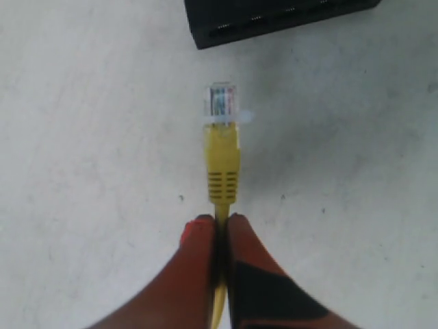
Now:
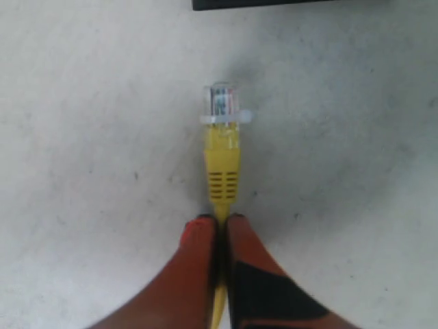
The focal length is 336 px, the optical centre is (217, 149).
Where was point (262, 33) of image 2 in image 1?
[262, 60]
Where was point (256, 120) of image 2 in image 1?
[271, 133]
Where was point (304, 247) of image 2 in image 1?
[336, 237]
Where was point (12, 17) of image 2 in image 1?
[67, 92]
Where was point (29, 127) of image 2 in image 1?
[92, 174]
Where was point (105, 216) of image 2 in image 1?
[161, 235]
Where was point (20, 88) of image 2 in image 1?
[82, 144]
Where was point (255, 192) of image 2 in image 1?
[282, 196]
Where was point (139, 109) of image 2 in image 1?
[173, 143]
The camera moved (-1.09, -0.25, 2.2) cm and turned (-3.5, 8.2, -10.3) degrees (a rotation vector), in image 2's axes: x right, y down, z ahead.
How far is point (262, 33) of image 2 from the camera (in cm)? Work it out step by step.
Same point in image 1: (262, 60)
Lens distortion: small
With the camera's turn undone = (262, 60) rotated by (3.5, -8.2, 10.3) degrees = (231, 44)
Disparity in x = 231 - 262 = -31 px
Pixels from centre = 231 - 217 = 14 px
Depth = (focal length · move right - pixels from centre · move ahead) / disparity = (336 · (-1.09) - 14 · 2.2) / (-31) = (-366.24 - 30.8) / (-31) = -397.04 / (-31) = 12.8 cm
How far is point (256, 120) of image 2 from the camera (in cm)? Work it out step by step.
Same point in image 1: (271, 133)
Lens distortion: small
With the camera's turn undone = (271, 133) rotated by (3.5, -8.2, 10.3) degrees = (227, 118)
Disparity in x = 227 - 256 = -29 px
Pixels from centre = 227 - 217 = 10 px
Depth = (focal length · move right - pixels from centre · move ahead) / disparity = (336 · (-1.09) - 10 · 2.2) / (-29) = (-366.24 - 22) / (-29) = -388.24 / (-29) = 13.4 cm
